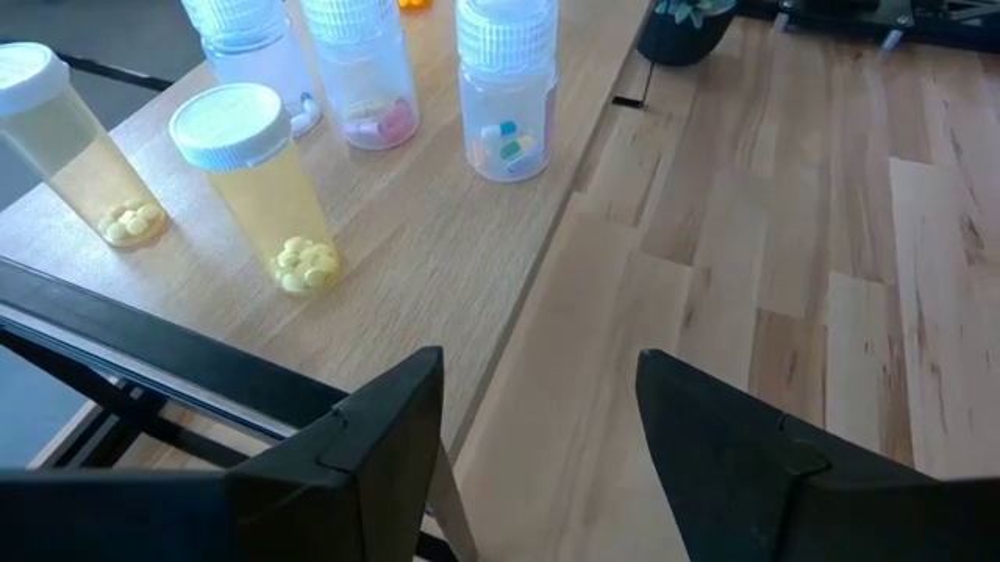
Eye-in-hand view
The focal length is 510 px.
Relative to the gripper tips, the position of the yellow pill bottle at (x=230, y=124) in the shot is higher.
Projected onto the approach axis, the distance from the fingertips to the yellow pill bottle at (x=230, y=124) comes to 3cm.
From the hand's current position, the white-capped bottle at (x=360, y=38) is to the left.
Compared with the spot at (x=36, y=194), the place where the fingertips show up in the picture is lower.
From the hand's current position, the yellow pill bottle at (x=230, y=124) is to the left.
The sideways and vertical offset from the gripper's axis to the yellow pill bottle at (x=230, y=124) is 7cm to the left and 5cm up.
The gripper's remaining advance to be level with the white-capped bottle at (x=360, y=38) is 9cm.
